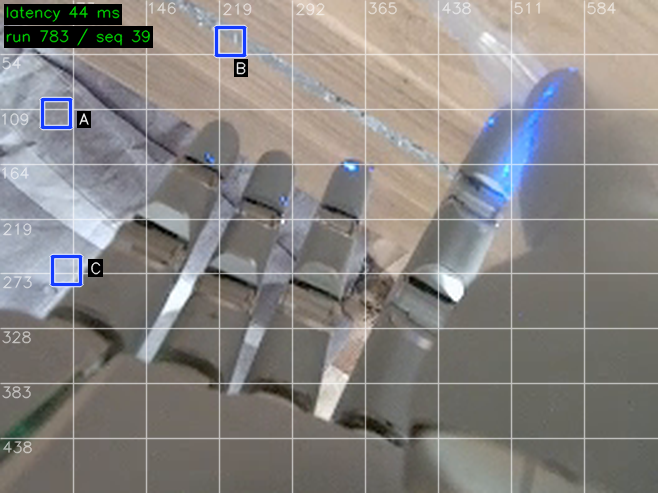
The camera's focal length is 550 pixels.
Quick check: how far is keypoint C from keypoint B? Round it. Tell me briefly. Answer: Roughly 0.31m.
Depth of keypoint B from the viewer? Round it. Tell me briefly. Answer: 0.35m, roughly.
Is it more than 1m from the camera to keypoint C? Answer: no
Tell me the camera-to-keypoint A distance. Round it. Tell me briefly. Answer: The depth is 0.55m.
